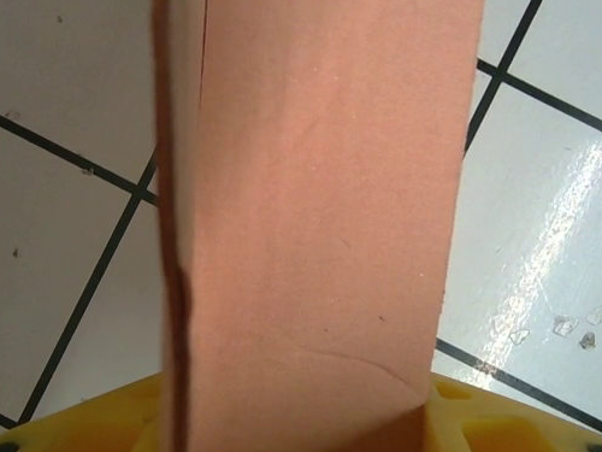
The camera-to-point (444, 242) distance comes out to 0.072 meters.
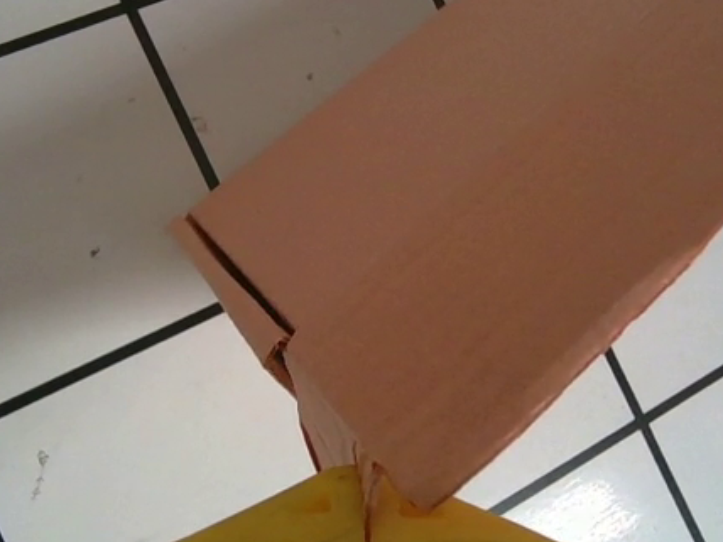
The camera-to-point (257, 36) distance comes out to 0.220 meters.
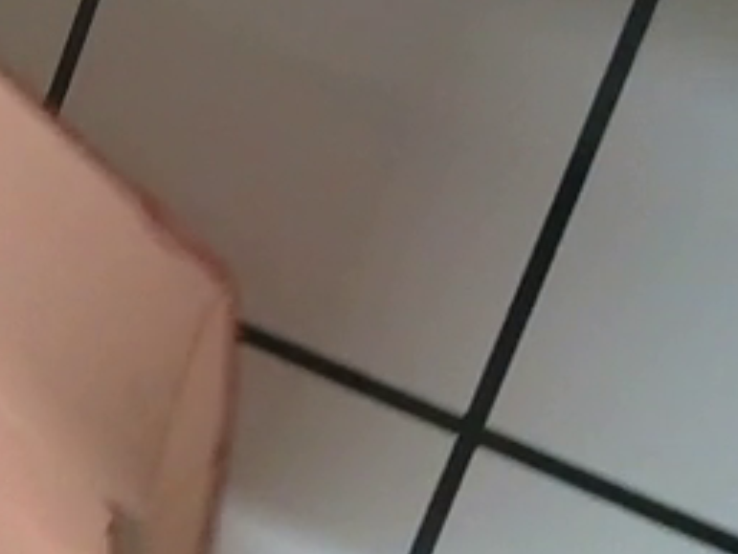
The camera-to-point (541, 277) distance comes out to 0.203 meters.
